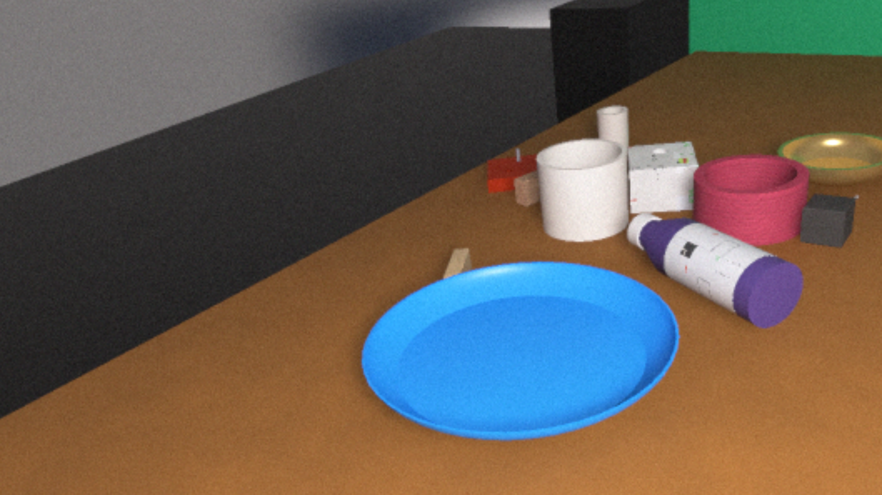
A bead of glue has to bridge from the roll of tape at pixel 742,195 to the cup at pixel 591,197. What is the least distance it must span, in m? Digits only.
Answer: 0.058
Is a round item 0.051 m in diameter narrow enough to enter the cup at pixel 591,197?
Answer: Yes
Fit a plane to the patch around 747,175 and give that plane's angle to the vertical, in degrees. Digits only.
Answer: 0
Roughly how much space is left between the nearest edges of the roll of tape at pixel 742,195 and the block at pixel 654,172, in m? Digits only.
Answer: 0.007
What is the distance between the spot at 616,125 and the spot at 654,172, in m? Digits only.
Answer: 0.165
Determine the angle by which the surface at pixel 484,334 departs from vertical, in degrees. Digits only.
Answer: 90
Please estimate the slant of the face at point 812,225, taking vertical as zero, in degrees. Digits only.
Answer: 0
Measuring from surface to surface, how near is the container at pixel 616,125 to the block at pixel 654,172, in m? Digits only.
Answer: 0.092
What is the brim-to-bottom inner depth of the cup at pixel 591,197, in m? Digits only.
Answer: 0.065
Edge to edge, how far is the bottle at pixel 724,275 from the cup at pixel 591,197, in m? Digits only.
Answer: 0.050
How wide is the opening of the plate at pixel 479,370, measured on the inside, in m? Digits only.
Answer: 0.218
